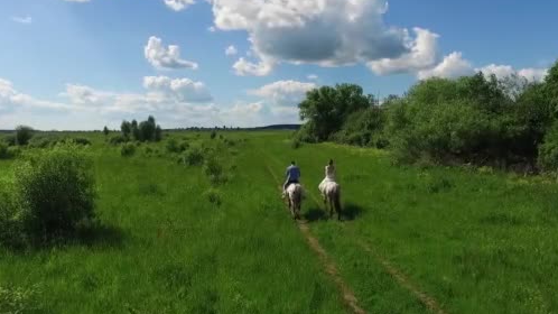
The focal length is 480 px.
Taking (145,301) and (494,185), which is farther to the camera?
(494,185)

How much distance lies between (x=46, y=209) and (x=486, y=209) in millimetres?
16878

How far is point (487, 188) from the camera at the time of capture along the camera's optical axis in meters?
24.7

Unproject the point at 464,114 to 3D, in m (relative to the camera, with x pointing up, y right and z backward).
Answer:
(3.28, 14.50, -37.49)

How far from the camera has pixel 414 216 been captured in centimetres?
1918

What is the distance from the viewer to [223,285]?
11301 millimetres

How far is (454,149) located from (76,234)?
2955 cm

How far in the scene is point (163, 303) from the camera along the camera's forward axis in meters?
10.2

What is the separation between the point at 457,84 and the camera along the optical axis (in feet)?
181

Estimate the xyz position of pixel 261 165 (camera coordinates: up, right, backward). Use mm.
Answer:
(-819, -1678, -46540)

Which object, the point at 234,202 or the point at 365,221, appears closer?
the point at 365,221

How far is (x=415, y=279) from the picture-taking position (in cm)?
1192

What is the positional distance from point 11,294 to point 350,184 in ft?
77.2

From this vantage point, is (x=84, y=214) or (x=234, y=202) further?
(x=234, y=202)

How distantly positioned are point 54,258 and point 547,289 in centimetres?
1264

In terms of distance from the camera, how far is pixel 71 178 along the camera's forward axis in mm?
16468

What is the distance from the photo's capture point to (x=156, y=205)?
2232 centimetres

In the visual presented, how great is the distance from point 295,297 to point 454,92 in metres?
47.8

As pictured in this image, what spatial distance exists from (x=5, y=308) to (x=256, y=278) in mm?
5974

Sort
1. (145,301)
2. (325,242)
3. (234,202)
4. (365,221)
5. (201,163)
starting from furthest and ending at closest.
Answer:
(201,163)
(234,202)
(365,221)
(325,242)
(145,301)

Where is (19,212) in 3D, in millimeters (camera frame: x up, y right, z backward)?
(-1740, -8129, -15108)

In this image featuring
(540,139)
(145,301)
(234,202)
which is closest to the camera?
(145,301)

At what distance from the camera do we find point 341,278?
12.2 metres
